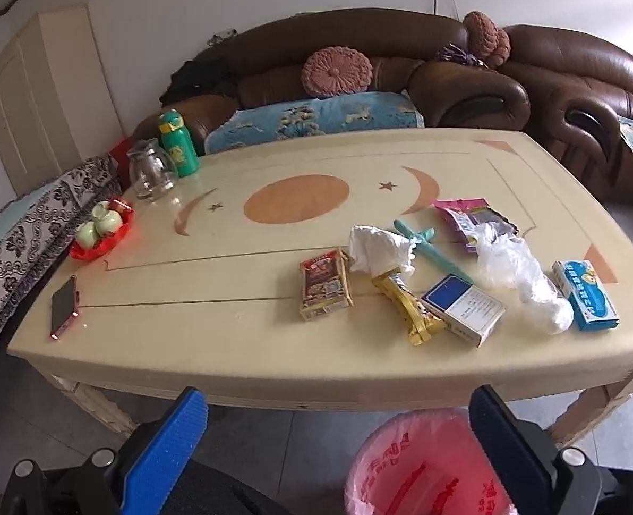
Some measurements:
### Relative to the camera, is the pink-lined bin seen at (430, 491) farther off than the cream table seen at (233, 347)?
yes

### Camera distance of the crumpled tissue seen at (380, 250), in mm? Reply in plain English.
Along the camera's viewing axis, the crumpled tissue seen at (380, 250) is 400 mm out.

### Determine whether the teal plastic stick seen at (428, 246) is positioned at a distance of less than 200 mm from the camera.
no

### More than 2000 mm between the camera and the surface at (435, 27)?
no

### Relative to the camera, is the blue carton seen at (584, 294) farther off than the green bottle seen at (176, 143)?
no

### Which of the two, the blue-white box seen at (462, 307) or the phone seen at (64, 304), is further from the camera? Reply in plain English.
Between the blue-white box seen at (462, 307) and the phone seen at (64, 304), the one lying at greater depth is the phone.

